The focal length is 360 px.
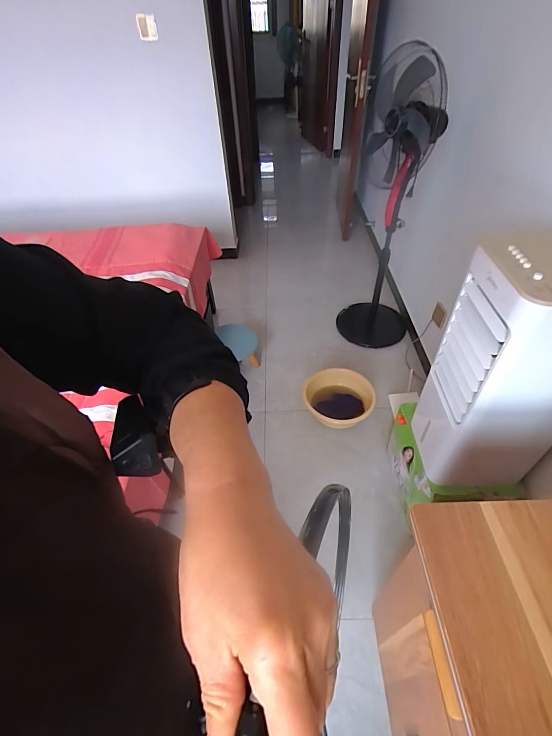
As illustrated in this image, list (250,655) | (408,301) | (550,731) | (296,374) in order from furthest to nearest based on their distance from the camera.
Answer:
1. (408,301)
2. (296,374)
3. (550,731)
4. (250,655)

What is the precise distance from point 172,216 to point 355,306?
139.1 centimetres

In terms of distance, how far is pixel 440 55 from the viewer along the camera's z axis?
1134 millimetres

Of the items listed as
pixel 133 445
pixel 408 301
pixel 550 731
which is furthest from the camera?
pixel 408 301

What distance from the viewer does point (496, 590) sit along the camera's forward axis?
51.5 centimetres

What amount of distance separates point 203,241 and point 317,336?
77.2cm

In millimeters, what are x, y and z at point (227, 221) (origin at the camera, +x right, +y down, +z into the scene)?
(-314, -957, 2361)

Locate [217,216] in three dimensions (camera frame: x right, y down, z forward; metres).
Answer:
(-0.385, -0.993, 2.361)

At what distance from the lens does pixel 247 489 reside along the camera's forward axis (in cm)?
19.9

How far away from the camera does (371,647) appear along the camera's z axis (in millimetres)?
1045

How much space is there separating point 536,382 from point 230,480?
0.779 m

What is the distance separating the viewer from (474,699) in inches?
16.92

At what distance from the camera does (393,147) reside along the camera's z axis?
1341mm

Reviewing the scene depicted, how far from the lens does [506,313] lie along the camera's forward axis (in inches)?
26.54

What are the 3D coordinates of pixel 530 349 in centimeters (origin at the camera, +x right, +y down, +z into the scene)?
(48.7, -3.6, 69.2)

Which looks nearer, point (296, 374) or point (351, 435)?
point (351, 435)

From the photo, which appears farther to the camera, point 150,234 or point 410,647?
point 150,234

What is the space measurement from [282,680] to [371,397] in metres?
1.488

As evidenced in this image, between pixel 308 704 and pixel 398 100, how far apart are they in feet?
5.283

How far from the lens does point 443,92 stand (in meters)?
1.181

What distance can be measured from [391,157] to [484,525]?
134.0 centimetres

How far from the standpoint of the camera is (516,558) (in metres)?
0.541

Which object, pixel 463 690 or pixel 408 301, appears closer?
pixel 463 690
